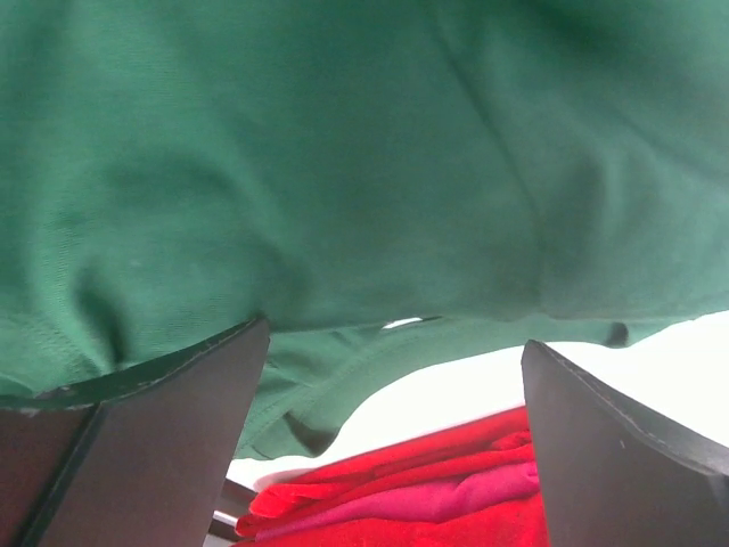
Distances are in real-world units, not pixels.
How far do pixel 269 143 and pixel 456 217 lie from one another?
0.059m

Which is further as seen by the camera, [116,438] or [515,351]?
[515,351]

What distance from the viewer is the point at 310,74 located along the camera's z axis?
10.9 centimetres

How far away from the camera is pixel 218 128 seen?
0.116 metres

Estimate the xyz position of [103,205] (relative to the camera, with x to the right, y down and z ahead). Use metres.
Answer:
(-0.074, -0.021, 0.124)

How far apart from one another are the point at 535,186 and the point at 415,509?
164mm

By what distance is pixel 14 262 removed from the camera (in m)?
0.127

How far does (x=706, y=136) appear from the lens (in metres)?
0.122

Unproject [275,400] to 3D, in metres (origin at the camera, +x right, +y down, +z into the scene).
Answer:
(-0.038, 0.050, 0.185)

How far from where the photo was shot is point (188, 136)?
0.117 meters

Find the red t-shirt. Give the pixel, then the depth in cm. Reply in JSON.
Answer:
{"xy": [456, 501], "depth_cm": 20.7}

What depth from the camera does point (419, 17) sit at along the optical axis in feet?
0.341

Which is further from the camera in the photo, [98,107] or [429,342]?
[429,342]

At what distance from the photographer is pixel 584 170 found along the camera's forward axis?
126mm

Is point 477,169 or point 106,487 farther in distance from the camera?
point 477,169

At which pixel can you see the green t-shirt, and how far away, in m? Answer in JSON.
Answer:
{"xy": [342, 160], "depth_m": 0.124}

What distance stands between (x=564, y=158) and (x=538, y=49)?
0.103 ft

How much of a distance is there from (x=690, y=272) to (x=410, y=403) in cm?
12.2

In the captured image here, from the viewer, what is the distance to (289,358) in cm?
17.1
